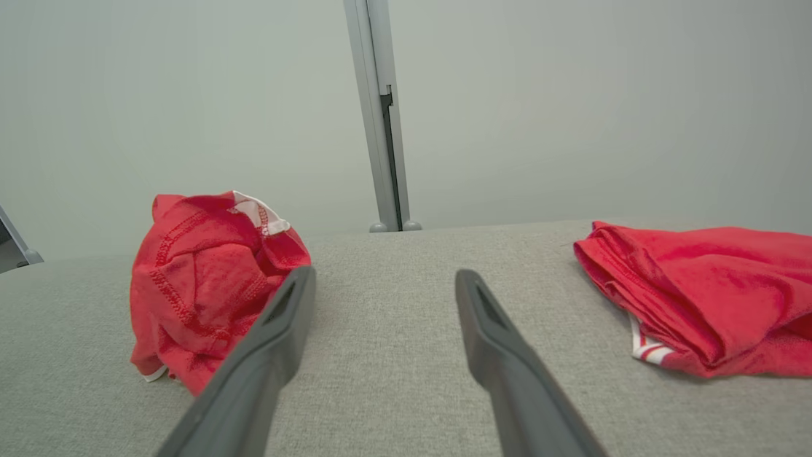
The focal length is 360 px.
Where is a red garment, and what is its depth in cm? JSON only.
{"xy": [214, 264], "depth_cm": 20.7}
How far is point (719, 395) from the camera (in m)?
0.20
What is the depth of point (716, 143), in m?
0.57
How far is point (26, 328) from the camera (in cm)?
34.9
